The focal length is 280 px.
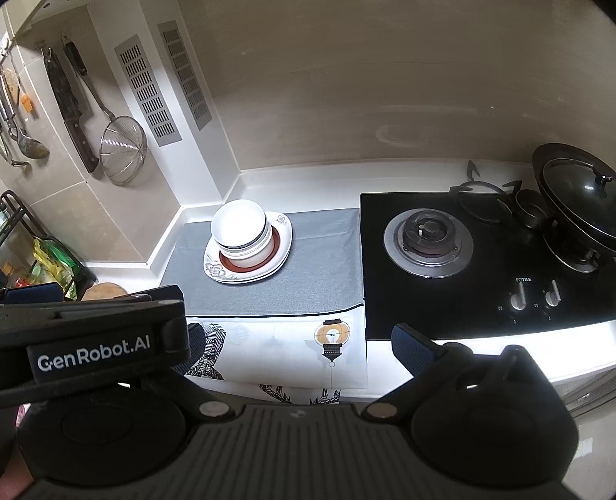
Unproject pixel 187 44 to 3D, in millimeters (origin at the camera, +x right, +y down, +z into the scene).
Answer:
(-284, -540, 535)

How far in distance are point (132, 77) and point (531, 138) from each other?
41.36 inches

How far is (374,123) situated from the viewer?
66.9 cm

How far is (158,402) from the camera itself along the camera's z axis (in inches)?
2.17

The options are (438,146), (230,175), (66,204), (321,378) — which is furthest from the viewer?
(230,175)

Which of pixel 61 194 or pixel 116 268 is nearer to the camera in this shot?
pixel 61 194

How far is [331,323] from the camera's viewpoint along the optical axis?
521 mm

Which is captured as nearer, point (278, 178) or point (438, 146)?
point (438, 146)

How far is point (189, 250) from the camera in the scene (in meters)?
0.733

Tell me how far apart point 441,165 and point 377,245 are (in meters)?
0.334

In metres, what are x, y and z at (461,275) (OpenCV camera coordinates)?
(0.325, 0.034, 0.520)

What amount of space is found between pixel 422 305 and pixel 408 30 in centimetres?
60.2

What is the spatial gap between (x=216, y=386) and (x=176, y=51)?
74.0 cm

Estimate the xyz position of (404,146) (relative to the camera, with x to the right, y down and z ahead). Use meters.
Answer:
(0.281, -0.304, 0.703)

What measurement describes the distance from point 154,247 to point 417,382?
76.5cm

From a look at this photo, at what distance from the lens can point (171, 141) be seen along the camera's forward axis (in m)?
0.636

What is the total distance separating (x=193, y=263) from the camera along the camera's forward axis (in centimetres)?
70.0

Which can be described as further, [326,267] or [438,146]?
[438,146]

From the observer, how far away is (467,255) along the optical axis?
1.783 feet

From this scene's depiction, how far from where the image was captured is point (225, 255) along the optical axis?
61.4 centimetres

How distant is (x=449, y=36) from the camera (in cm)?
44.1

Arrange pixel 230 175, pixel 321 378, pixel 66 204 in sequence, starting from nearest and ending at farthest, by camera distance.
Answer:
pixel 321 378, pixel 66 204, pixel 230 175

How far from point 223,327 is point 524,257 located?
67.1 cm
